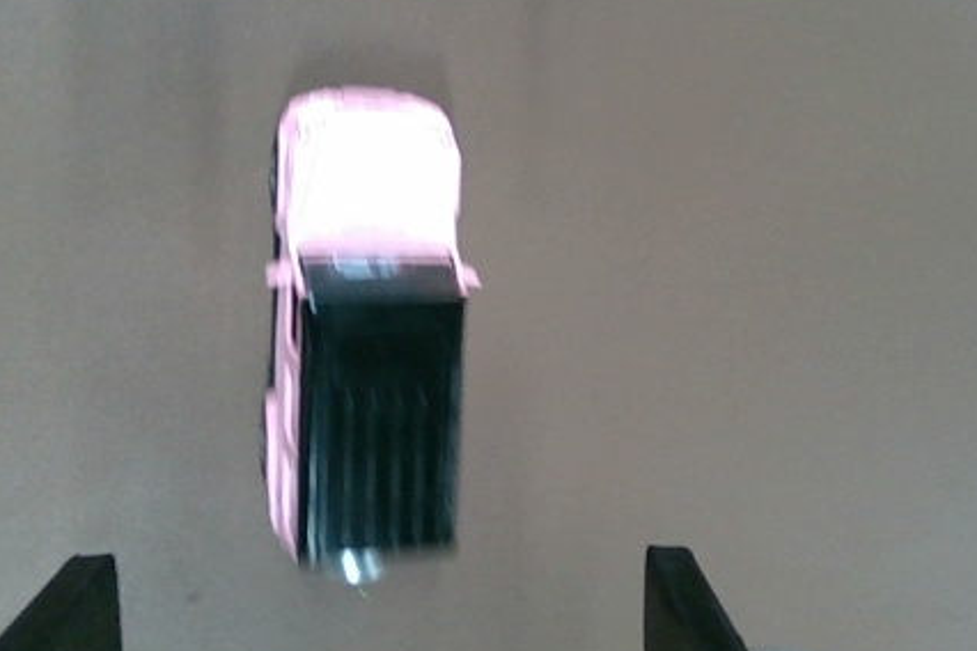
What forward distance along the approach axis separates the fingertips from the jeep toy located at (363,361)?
Something like 1.7 inches.
